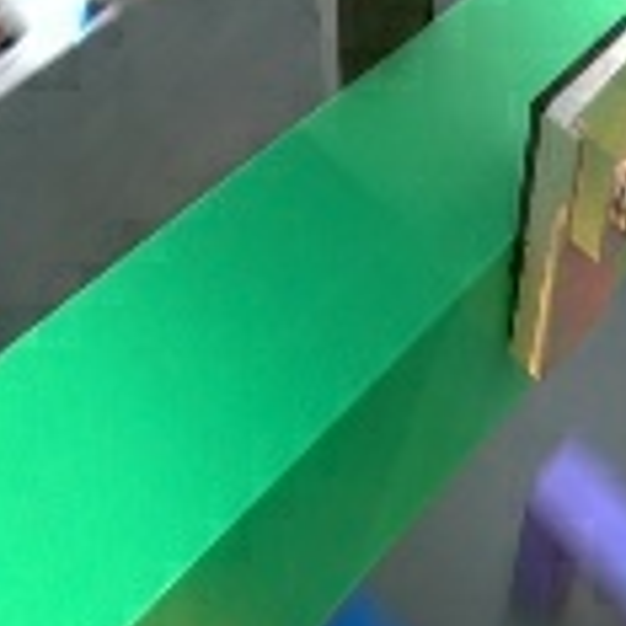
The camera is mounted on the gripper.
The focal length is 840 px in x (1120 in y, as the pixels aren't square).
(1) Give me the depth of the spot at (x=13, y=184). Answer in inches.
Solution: 15.4 in.
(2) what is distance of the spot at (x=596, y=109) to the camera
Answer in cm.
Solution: 11.9 cm.
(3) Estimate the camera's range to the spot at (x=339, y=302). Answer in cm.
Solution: 13.4 cm.
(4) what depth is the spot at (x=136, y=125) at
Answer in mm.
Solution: 419 mm.
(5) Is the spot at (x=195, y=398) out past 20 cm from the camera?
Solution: No.
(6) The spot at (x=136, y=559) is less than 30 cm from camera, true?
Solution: Yes.
